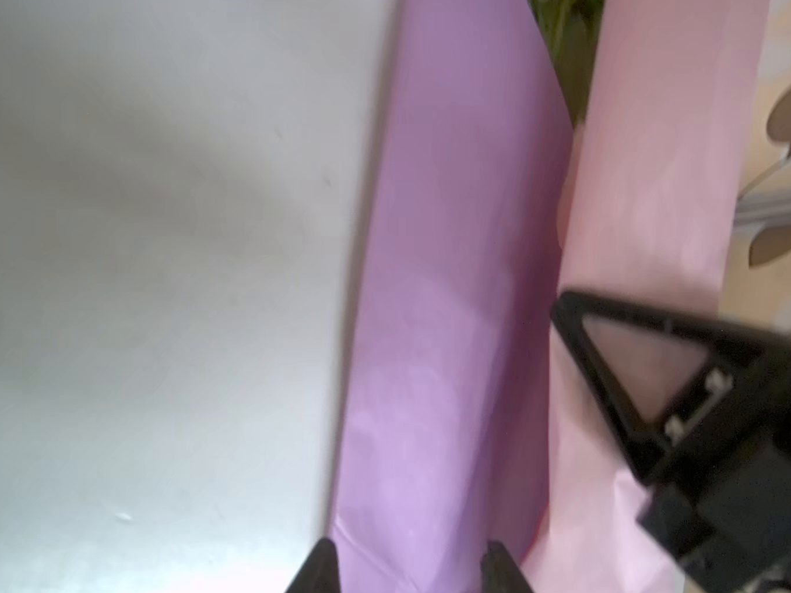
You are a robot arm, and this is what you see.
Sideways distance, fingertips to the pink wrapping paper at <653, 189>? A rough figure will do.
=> 0.10m to the right, approximately.
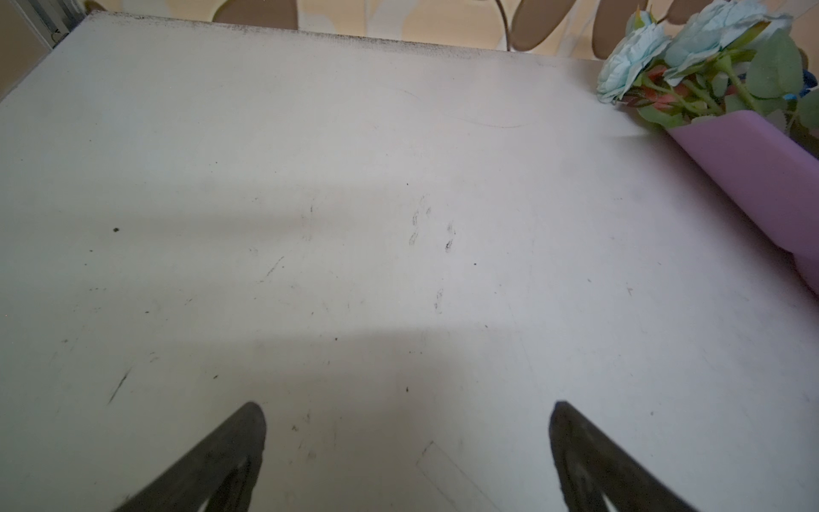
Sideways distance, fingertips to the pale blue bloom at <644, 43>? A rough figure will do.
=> 0.24m to the right, approximately.
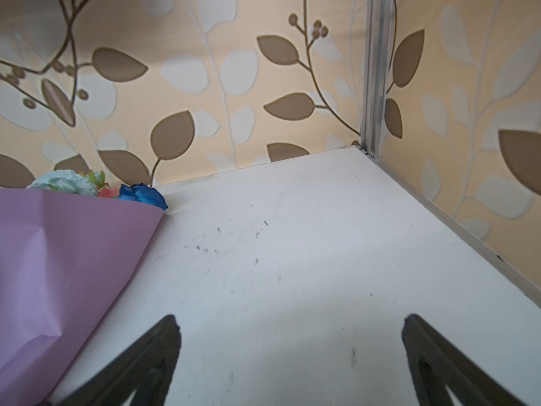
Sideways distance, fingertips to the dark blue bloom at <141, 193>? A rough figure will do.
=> 0.22m to the left, approximately.
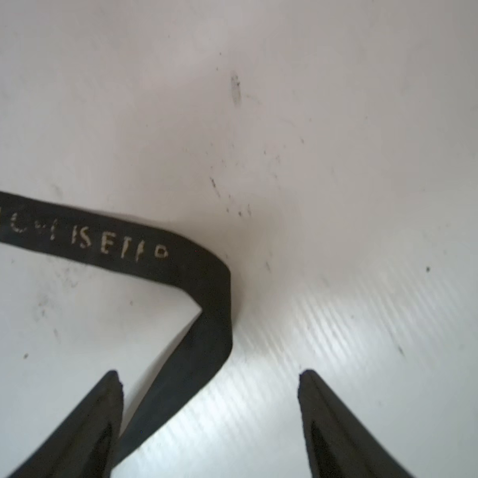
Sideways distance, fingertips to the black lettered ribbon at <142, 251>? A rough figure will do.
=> 0.03m to the left, approximately.
